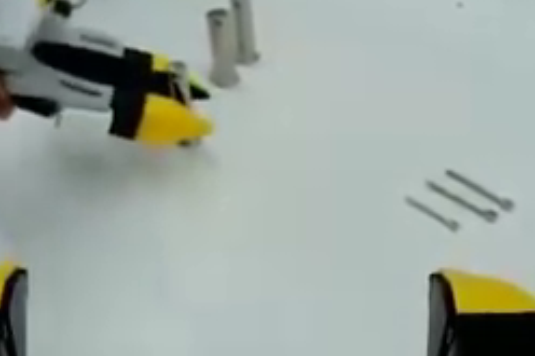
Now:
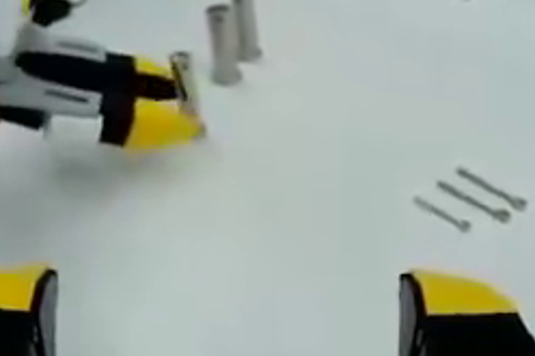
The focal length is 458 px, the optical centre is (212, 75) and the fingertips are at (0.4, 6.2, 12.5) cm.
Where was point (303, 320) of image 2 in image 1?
[302, 314]
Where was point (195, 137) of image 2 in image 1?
[202, 133]
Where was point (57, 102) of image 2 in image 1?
[70, 94]
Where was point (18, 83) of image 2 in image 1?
[32, 73]
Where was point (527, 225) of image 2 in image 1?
[514, 225]
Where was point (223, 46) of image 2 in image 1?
[221, 49]
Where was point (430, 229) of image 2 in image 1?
[423, 228]
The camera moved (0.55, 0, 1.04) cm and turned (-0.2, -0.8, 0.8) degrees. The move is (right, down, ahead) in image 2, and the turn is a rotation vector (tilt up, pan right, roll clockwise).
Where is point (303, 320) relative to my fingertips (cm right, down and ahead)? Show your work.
Same point in image 1: (302, 314)
Lens distortion: too large to triangulate
Depth ≈ 18.8 cm
Right of the camera ≈ 4.2 cm
Down from the camera ≈ 11.4 cm
From the fingertips = (right, down, depth) − fingertips = (4.2, 11.4, 18.8) − (0.4, 6.2, 12.5) = (3.8, 5.2, 6.3) cm
Between the fingers? no
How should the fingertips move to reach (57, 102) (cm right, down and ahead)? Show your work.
Same point in image 1: (70, 94)
Lens distortion: too large to triangulate
Depth ≈ 25.3 cm
Right of the camera ≈ -9.0 cm
Down from the camera ≈ 1.6 cm
From the fingertips = (right, down, depth) − fingertips = (-9.0, 1.6, 25.3) − (0.4, 6.2, 12.5) = (-9.4, -4.6, 12.8) cm
Between the fingers? no
